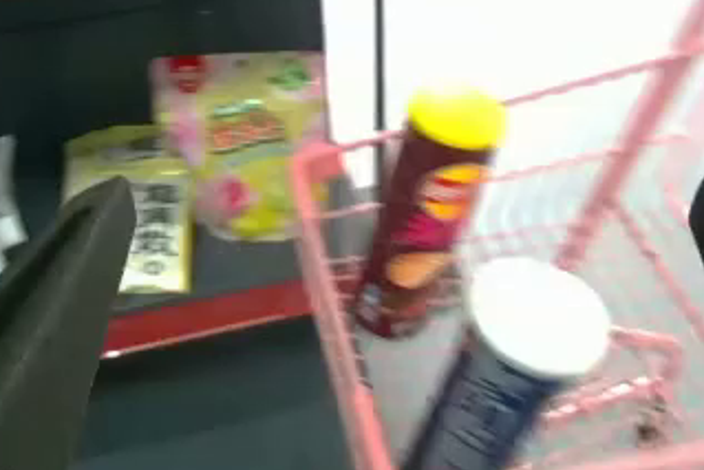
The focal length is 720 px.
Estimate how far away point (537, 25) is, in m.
2.129
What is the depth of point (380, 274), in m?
0.539
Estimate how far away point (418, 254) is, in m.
0.510
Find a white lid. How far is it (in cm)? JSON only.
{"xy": [539, 314], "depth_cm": 32.0}
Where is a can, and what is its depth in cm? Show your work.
Pixel: (455, 126)
Edge pixels: (383, 199), (463, 223)
Span in pixels = sqrt((463 - 383)**2 + (223 - 199)**2) = 84 px
True span ~ 5.7 cm
Depth = focal length * true span / span in pixels = 720 * 5.7 / 84 = 48.9 cm
